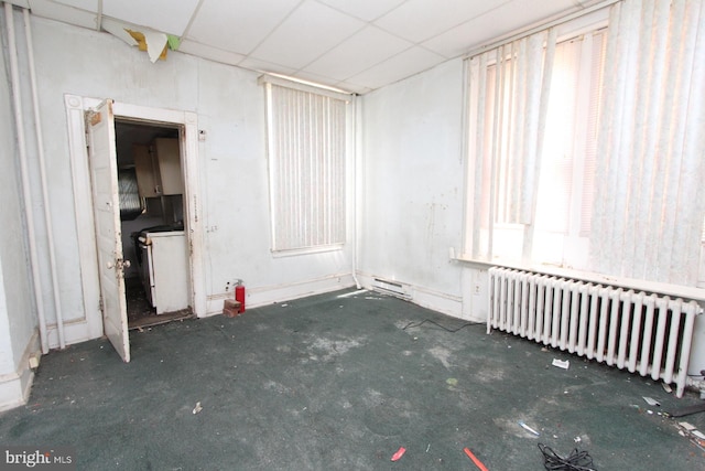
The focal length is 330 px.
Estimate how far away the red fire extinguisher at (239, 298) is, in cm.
392.6
